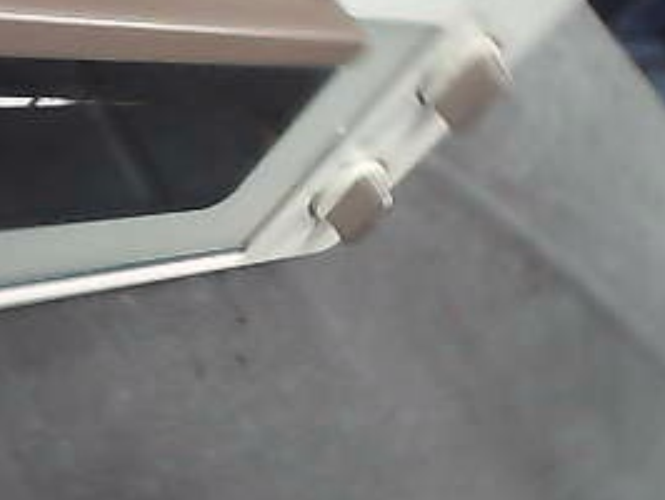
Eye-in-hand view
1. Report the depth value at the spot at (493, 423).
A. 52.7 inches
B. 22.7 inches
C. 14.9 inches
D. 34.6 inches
B. 22.7 inches
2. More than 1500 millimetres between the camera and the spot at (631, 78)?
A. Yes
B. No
B. No
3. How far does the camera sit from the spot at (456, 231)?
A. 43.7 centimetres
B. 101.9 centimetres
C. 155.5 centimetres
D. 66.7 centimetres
D. 66.7 centimetres
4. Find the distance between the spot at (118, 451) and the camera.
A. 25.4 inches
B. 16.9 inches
B. 16.9 inches
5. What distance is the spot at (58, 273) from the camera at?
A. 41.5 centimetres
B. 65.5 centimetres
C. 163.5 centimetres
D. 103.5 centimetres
A. 41.5 centimetres
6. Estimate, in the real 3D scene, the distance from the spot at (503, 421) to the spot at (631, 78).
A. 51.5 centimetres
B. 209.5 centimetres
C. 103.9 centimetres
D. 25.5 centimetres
A. 51.5 centimetres
